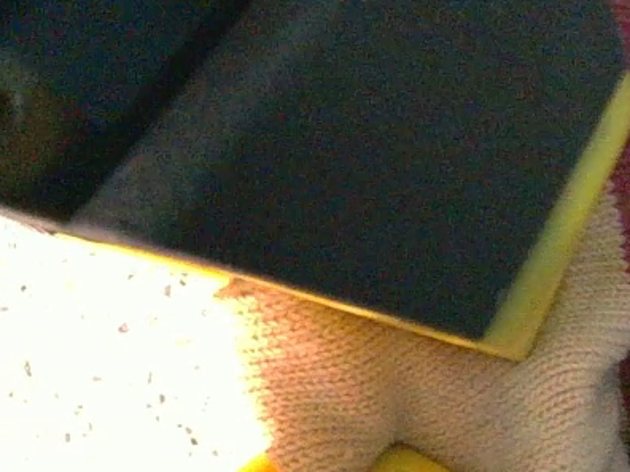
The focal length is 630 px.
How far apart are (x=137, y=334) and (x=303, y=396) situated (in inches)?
3.77

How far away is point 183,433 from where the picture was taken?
0.497 feet

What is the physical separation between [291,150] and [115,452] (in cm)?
14.2

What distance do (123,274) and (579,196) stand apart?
0.415 feet

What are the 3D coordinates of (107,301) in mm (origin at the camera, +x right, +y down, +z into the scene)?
(-55, 17, 167)

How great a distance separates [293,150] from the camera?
0.143ft

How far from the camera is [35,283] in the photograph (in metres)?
0.18

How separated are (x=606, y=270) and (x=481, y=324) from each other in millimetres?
31

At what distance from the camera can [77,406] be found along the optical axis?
0.17m

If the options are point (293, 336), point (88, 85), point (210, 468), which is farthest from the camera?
point (210, 468)

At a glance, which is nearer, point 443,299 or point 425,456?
point 443,299

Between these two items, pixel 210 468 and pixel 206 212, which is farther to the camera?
pixel 210 468

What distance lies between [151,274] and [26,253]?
0.05 meters

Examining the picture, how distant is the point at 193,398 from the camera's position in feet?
0.50

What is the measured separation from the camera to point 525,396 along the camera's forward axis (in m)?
0.07

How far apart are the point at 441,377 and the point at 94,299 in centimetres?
11.8

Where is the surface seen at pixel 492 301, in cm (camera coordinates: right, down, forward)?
(1.7, 0.6, 6.1)

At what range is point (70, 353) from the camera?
172mm

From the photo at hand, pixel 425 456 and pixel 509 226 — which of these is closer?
pixel 509 226

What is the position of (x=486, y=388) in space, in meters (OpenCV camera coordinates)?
(0.021, 0.019, 0.076)

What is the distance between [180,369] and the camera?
15.4 cm

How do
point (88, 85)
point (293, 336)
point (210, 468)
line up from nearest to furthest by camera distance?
1. point (88, 85)
2. point (293, 336)
3. point (210, 468)

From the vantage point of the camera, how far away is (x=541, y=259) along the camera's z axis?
0.214ft
